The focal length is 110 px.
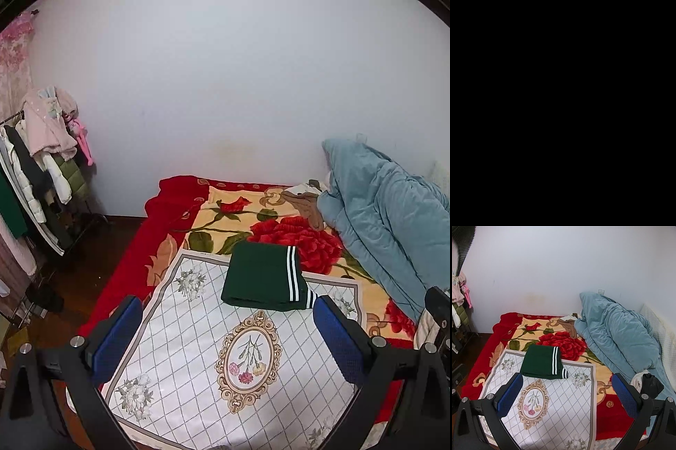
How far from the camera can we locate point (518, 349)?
1.171 meters

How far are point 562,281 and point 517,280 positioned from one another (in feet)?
2.260

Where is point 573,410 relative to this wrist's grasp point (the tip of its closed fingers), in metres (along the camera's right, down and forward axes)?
(0.068, 0.554, 0.588)

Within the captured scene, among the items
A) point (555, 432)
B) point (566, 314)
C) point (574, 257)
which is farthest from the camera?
point (566, 314)

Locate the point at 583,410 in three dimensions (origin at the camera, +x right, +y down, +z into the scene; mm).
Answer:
(162, 605, 718)

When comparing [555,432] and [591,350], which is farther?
[591,350]

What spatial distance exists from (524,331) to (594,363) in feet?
3.345

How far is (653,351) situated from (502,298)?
2.273 metres

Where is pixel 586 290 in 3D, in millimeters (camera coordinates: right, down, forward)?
(338, -722, 1462)

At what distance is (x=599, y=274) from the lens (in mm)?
1269

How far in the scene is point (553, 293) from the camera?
1514 mm

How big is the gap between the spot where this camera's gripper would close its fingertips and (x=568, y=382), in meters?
0.868

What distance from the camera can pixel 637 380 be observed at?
740mm

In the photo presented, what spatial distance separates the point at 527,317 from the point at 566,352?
3.216 ft

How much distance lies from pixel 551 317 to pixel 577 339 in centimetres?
65.3

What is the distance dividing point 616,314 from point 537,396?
3.894 feet

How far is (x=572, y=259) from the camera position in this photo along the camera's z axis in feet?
3.771

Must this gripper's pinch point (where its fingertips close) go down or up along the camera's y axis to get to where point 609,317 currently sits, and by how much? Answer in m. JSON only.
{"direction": "up", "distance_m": 0.294}

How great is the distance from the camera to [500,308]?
1647 millimetres

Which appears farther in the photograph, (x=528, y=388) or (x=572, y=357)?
(x=572, y=357)

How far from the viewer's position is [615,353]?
3.289 feet

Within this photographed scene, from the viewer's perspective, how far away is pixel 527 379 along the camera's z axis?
2.867 ft

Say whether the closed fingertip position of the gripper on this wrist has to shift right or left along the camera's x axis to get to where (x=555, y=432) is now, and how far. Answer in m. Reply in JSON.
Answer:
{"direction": "left", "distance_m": 0.074}

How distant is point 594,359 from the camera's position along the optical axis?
113.4 centimetres

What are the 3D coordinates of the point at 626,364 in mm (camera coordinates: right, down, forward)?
(638, 260, 919)

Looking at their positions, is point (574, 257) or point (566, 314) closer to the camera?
point (574, 257)

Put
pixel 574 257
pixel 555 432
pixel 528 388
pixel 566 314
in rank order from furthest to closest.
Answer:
pixel 566 314 → pixel 574 257 → pixel 528 388 → pixel 555 432
